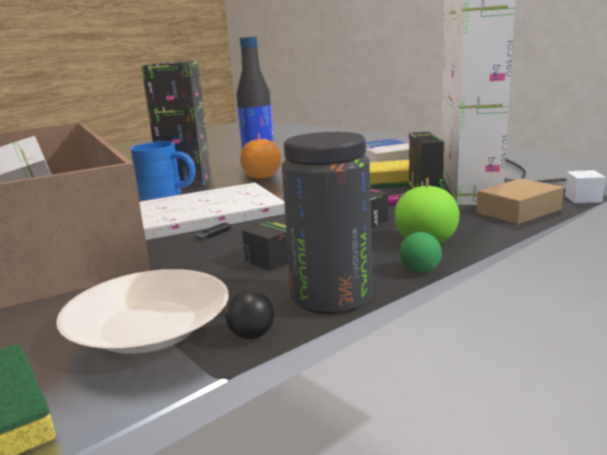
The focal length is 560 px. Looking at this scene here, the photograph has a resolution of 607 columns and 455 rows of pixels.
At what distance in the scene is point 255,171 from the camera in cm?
92.5

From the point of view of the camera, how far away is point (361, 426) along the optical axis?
149.6 cm

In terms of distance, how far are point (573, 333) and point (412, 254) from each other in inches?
62.83

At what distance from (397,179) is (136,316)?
0.486m

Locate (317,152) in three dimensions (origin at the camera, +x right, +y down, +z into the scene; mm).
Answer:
(11, -59, 433)

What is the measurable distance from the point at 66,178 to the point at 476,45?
49.4 cm

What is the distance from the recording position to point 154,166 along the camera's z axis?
0.840 m

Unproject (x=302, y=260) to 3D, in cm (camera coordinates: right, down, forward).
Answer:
(-0.1, 2.8, 46.9)

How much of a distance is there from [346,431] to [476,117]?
3.378ft

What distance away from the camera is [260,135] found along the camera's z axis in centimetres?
98.0

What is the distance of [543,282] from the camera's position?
225.5 centimetres

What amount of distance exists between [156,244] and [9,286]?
0.185 metres

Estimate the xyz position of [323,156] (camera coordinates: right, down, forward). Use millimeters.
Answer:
(16, -55, 434)

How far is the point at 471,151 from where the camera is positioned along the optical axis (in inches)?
28.51

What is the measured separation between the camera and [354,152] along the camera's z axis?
0.441m

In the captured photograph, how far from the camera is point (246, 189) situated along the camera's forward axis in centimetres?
83.8

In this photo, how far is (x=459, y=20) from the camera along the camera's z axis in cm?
70.4
